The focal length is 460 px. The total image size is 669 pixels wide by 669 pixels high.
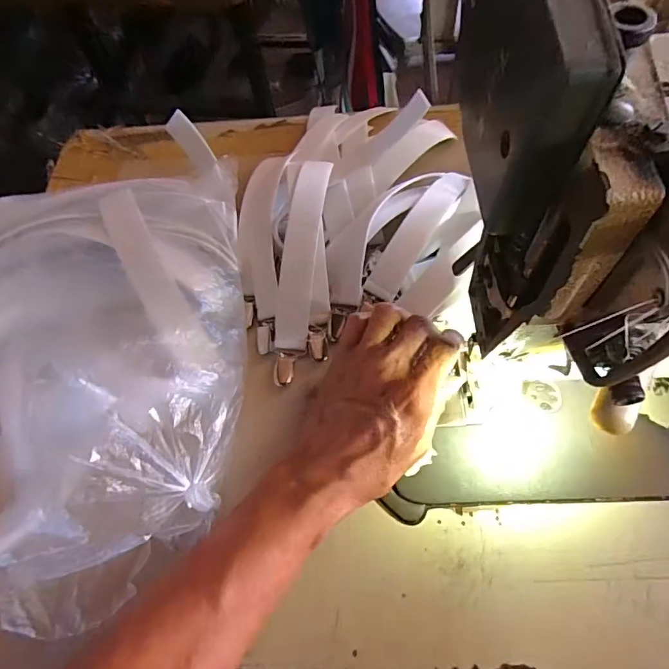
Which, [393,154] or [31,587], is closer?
[31,587]

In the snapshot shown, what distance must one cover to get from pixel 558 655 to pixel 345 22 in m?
0.751

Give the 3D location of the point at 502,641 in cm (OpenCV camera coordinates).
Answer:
(9.5, 17.4, 26.0)

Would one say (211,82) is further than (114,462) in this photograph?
Yes

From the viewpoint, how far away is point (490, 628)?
0.862ft

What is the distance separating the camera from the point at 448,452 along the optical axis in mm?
312

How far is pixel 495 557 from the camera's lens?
279 millimetres

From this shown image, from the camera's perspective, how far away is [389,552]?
0.934 feet

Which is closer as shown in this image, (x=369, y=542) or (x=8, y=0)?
(x=369, y=542)

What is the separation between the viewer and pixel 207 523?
0.926 feet

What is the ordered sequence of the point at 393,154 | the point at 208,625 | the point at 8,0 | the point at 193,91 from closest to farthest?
the point at 208,625
the point at 393,154
the point at 8,0
the point at 193,91

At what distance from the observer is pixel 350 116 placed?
45.8 centimetres

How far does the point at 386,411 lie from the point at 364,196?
0.684 ft

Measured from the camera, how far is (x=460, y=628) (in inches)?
10.37

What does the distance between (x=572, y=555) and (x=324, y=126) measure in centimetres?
41.2

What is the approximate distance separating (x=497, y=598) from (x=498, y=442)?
9.4 cm

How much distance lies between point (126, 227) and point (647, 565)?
397 mm

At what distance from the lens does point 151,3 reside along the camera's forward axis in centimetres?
133.1

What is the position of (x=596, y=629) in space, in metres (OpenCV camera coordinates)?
(0.148, 0.167, 0.259)

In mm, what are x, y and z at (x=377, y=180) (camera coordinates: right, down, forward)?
(37, -133, 396)

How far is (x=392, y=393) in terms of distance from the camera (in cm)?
26.3

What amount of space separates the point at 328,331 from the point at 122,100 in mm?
1350

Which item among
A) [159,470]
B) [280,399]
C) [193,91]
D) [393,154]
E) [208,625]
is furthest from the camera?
[193,91]
